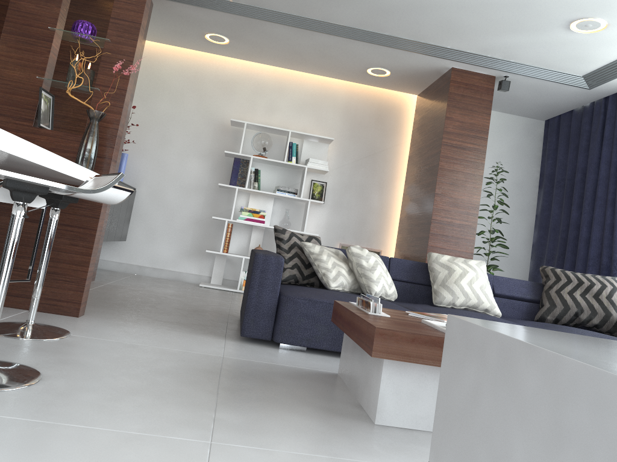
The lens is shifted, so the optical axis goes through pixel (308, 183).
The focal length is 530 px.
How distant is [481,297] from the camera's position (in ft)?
12.2

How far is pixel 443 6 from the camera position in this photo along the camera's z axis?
13.4ft

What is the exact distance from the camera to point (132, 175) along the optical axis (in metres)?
5.86

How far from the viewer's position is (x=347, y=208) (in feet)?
20.1

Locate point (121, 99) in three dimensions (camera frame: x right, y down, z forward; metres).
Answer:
(-1.06, -0.48, 3.01)

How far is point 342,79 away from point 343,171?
1.06 metres

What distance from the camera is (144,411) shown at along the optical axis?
1.61m

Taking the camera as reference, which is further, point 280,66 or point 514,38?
point 280,66

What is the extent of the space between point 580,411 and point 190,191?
5.71 metres

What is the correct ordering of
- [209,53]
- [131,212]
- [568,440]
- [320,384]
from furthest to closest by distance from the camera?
[209,53], [131,212], [320,384], [568,440]

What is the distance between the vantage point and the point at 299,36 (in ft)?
16.8

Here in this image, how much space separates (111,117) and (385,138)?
3855 millimetres

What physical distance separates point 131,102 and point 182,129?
126 cm

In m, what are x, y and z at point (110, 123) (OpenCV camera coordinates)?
(-1.11, -0.34, 2.99)

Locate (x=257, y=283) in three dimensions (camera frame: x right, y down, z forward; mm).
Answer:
(-283, 558, 2962)

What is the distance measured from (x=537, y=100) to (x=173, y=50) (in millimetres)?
4069

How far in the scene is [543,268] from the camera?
4.18 meters

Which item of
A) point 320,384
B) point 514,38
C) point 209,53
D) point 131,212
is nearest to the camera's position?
point 320,384

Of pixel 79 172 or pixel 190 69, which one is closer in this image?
pixel 79 172

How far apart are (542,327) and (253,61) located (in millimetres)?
4049

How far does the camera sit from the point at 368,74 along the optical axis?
19.1 feet

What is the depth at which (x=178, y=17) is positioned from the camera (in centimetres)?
513

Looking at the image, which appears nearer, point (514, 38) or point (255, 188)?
point (514, 38)
